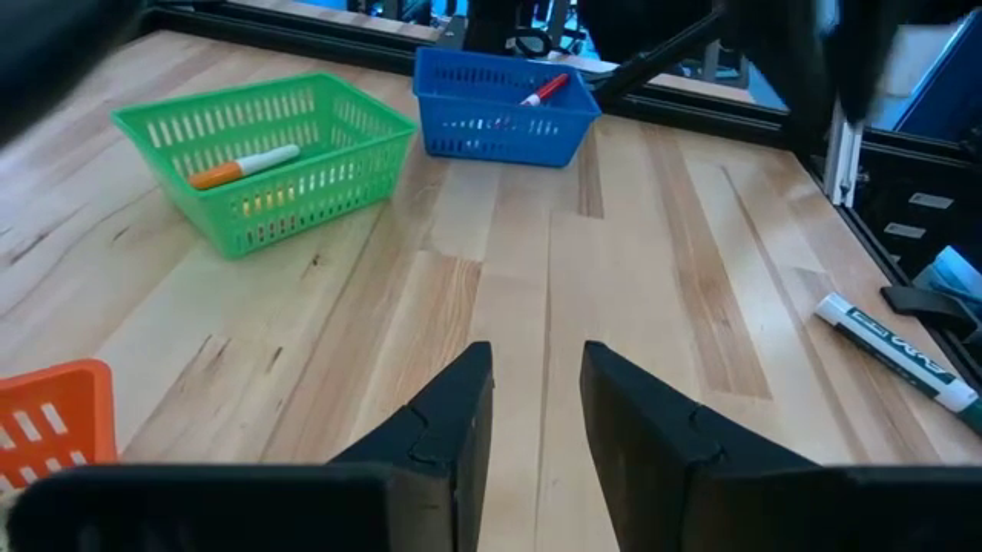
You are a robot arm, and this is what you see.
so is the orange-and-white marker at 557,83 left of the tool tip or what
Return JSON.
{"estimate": false}
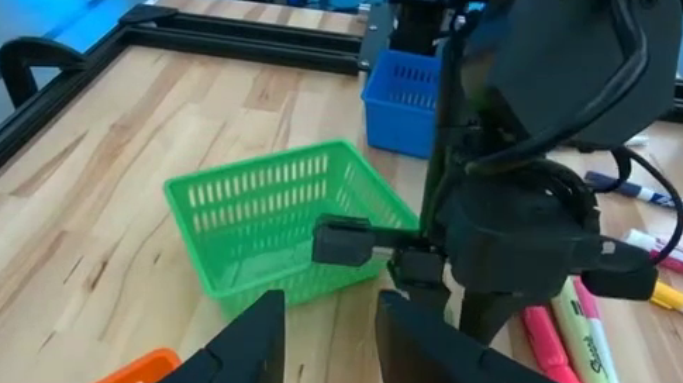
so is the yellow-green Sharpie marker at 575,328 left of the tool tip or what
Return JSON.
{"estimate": false}
